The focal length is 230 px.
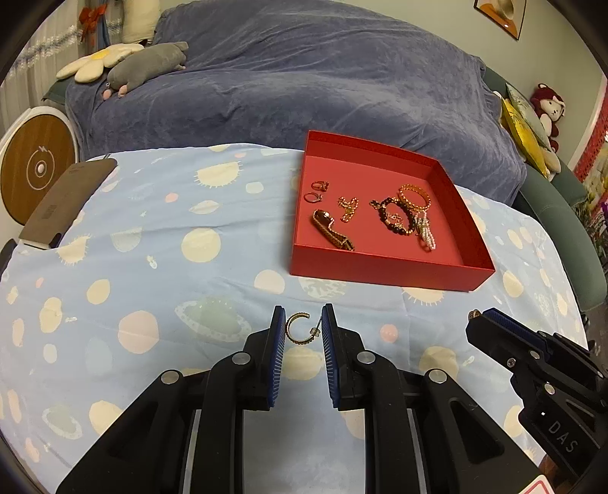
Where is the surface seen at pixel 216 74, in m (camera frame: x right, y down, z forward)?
(-0.367, -0.746, 0.708)

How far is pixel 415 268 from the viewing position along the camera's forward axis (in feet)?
0.71

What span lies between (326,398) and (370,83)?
1148mm

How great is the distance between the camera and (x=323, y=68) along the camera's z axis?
81.9 cm

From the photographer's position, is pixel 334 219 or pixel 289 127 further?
pixel 289 127

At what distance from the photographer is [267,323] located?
0.20 m

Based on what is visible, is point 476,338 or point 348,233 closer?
point 476,338

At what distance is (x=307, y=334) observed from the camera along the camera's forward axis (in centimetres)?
20.0

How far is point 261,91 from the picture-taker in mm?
644

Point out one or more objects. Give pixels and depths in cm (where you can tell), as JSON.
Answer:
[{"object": "box", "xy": [380, 266], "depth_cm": 21.6}, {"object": "cloth", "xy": [171, 266], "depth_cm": 21.8}, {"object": "hoop", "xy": [288, 330]}]

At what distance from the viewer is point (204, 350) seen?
17.6 cm

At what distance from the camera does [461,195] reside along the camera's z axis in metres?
0.40

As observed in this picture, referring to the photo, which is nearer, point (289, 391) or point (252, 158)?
point (289, 391)

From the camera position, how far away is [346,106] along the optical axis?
0.67m

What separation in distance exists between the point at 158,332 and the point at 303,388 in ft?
0.45

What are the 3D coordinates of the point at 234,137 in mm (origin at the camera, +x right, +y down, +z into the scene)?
(-247, -412, 724)

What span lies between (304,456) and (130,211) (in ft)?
1.12

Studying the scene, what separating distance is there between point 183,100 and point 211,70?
11.44 inches
